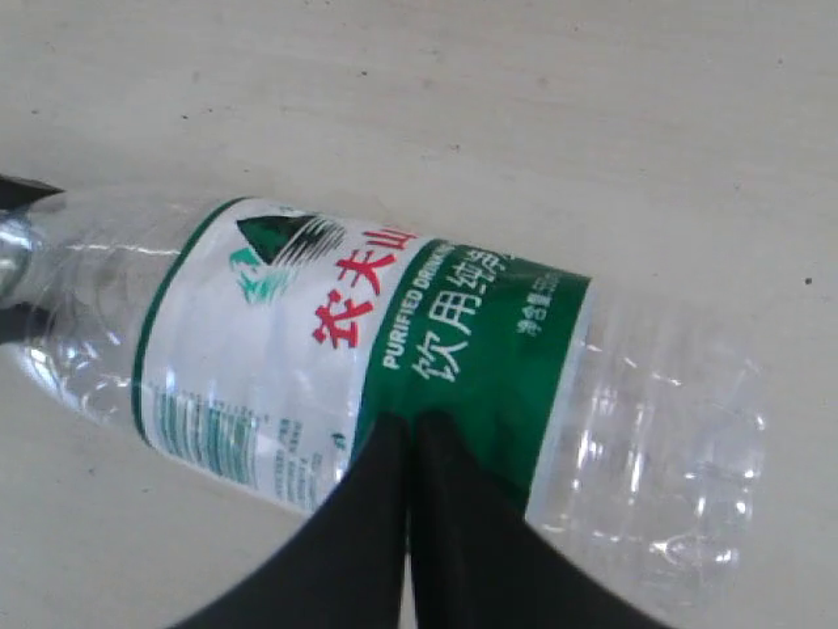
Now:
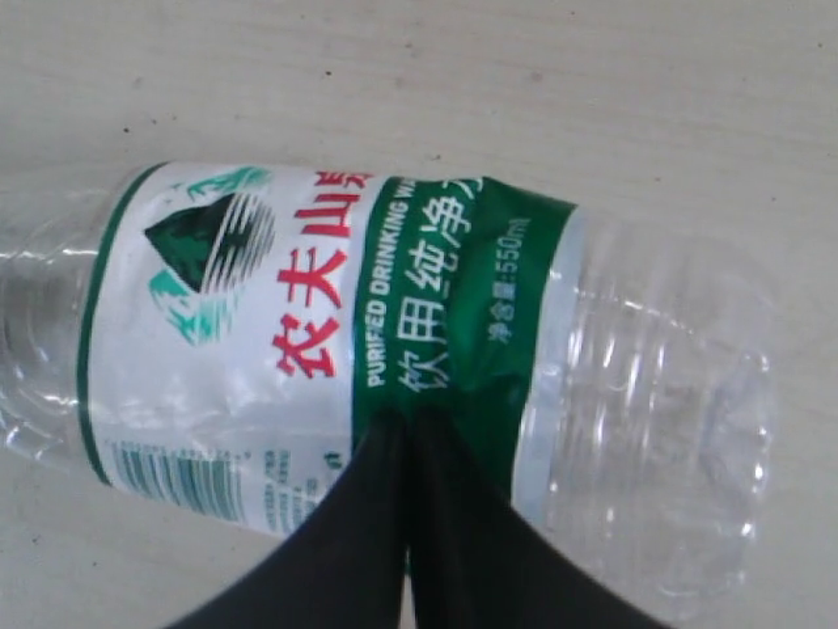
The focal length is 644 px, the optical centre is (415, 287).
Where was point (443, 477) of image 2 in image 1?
on the gripper
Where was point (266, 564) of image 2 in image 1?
on the gripper
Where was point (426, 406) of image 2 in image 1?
moved
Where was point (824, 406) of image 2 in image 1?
[784, 383]
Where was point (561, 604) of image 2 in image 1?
on the gripper
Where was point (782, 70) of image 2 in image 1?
[759, 122]
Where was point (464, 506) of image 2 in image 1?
on the gripper
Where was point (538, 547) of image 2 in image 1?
on the gripper
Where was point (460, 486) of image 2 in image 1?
on the gripper
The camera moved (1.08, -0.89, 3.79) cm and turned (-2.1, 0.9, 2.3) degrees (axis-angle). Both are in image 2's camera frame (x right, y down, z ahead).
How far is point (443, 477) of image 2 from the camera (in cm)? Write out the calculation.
In image 1: it moves with the camera, so can't triangulate
Depth: about 9.1 cm
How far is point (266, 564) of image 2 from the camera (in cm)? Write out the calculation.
In image 1: it moves with the camera, so can't triangulate
Depth: about 7.0 cm
